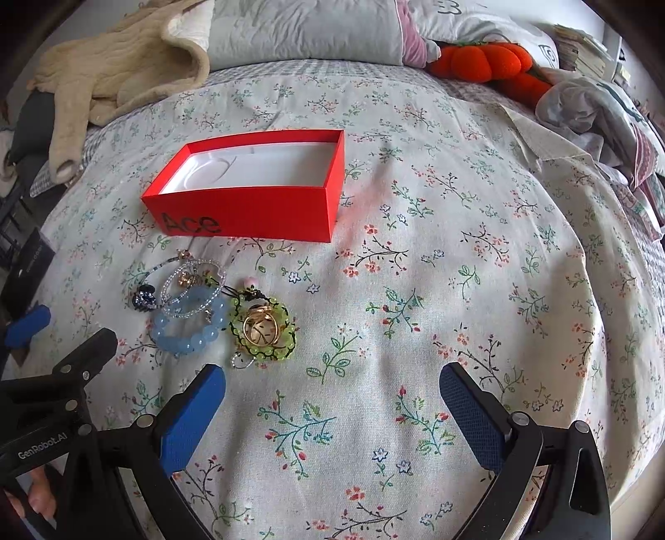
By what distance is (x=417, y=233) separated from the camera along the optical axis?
0.220m

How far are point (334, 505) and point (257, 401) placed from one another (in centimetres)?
8.3

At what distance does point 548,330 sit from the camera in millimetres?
165

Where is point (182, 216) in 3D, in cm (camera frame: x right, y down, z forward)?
(-13.7, -6.9, 19.6)

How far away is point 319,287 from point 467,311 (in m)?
0.118

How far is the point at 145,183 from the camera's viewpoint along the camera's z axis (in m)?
0.270

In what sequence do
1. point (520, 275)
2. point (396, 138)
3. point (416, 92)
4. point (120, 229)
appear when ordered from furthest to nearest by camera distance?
1. point (416, 92)
2. point (396, 138)
3. point (120, 229)
4. point (520, 275)

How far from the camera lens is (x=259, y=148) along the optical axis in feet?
0.712

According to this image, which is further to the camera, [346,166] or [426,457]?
[346,166]

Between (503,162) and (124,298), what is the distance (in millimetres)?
523

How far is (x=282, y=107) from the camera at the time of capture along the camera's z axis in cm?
36.1

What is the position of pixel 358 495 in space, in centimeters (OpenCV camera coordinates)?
(1.5, 12.4, 12.0)

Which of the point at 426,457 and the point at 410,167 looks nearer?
the point at 426,457

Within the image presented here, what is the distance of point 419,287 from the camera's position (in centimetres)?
19.2

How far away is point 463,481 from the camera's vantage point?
0.118 metres

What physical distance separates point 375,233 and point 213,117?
42.0 centimetres

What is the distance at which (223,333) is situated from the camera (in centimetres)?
17.1
